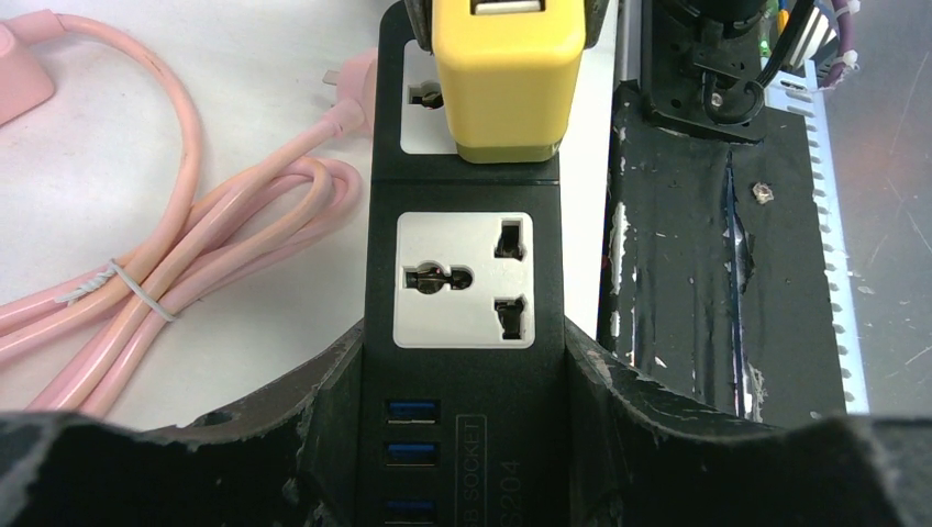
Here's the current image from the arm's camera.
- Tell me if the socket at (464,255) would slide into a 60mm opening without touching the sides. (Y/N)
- Y
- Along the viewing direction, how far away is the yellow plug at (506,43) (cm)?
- 8.0cm
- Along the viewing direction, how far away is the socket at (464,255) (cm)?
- 11.7cm
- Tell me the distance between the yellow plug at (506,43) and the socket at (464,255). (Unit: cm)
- 5.2cm
